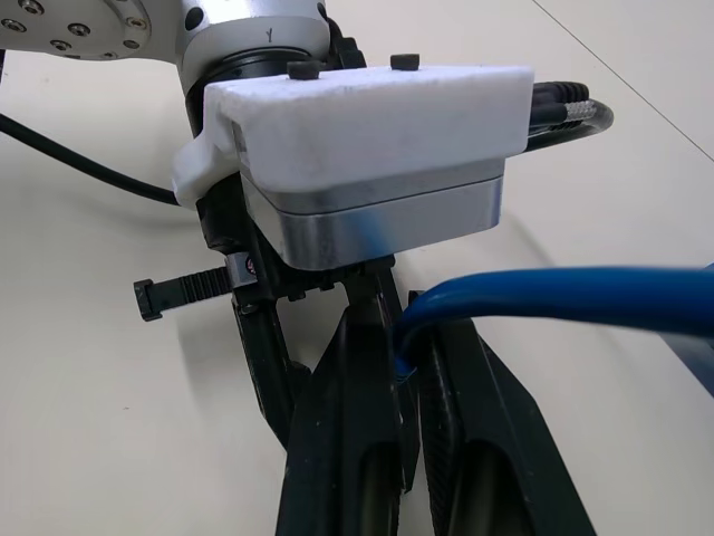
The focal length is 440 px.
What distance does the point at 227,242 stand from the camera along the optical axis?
0.414ft

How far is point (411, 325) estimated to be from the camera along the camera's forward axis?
0.243 ft

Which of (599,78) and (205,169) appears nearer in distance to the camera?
(205,169)

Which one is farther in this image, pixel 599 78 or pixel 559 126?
pixel 599 78

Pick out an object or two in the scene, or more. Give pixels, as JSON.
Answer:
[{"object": "blue cable", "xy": [557, 295]}]

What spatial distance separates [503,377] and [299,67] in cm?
6.3

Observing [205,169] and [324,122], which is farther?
[205,169]

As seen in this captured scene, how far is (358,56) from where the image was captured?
146 millimetres

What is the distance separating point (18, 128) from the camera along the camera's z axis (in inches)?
6.82

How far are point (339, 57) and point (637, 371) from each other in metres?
0.174

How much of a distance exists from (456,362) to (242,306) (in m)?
0.076

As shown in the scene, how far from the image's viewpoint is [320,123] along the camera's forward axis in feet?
0.211

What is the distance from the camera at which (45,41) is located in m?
0.149

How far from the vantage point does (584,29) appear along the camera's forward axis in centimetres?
34.5

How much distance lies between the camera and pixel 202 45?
0.126m

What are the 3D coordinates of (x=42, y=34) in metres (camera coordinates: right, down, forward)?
(-0.103, -0.078, 0.145)

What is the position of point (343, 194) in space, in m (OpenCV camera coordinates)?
(-0.001, -0.012, 0.071)

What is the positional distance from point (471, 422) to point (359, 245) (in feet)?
0.109
